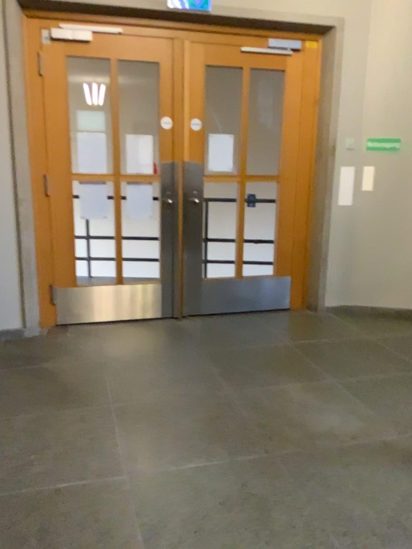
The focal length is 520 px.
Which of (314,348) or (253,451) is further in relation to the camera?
(314,348)

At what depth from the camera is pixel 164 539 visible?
190 centimetres

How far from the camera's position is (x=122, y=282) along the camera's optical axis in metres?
4.34

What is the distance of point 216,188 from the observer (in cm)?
438

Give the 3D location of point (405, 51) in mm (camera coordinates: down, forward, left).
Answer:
(-1830, 4226, -1634)

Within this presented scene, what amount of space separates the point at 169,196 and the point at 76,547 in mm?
2893

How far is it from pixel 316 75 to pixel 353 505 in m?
3.38

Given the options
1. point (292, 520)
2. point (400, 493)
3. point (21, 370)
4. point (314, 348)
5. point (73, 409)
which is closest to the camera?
point (292, 520)

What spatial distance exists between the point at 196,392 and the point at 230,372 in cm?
37

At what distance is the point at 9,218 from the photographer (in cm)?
381

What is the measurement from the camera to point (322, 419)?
2.79m

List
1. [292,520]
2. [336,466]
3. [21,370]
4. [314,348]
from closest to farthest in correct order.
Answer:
[292,520] < [336,466] < [21,370] < [314,348]

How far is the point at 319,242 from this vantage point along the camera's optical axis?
4.52m

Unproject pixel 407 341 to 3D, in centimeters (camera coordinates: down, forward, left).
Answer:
(52, 403, -157)

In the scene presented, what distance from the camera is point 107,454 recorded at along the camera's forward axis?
8.01 ft

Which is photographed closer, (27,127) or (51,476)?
(51,476)

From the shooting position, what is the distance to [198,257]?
14.6 ft

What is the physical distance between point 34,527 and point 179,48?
343cm

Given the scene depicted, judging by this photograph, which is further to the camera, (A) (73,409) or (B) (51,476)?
(A) (73,409)

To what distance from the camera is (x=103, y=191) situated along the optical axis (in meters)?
4.15

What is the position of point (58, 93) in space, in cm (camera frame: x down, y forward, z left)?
(-135, 386, 109)

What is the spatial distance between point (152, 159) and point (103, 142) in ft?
1.34

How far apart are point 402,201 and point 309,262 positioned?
37.6 inches
